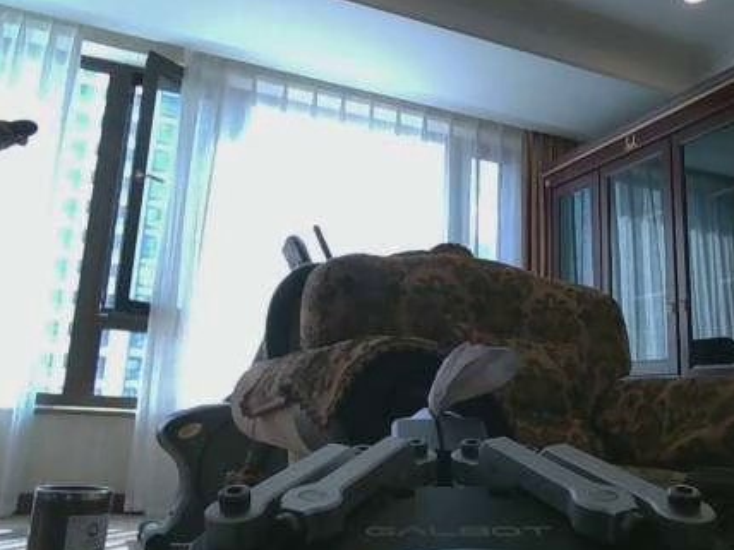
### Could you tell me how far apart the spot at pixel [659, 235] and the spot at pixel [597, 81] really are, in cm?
88.5cm.

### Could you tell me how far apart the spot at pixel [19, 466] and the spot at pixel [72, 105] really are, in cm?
176.6cm.

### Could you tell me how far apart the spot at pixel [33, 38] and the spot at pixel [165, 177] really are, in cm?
90.8cm.

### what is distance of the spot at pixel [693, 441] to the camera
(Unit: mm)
1394mm.

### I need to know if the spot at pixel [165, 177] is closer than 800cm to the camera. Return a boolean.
True

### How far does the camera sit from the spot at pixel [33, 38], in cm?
337.4cm.

